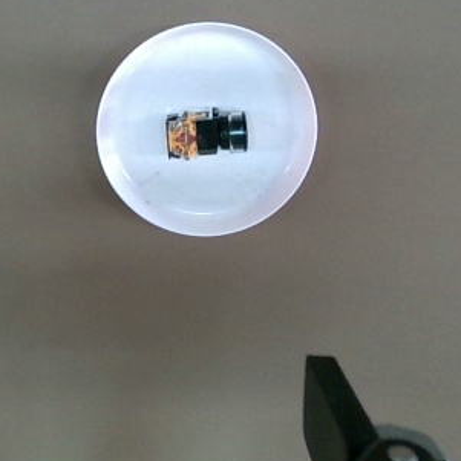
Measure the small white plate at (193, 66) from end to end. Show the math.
True span ~ 18.5 cm
Edge pixels: (97, 129), (316, 129)
Apparent span = 316 - 97 = 219 px
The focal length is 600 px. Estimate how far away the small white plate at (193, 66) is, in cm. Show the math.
Depth = focal length * true span / apparent span = 600 * 18.5 / 219 = 50.7 cm
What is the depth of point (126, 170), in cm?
51.9
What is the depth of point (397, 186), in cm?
53.2
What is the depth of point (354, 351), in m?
0.581
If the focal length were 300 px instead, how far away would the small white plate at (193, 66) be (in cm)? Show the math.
Depth = focal length * true span / apparent span = 300 * 18.5 / 219 = 25.3 cm
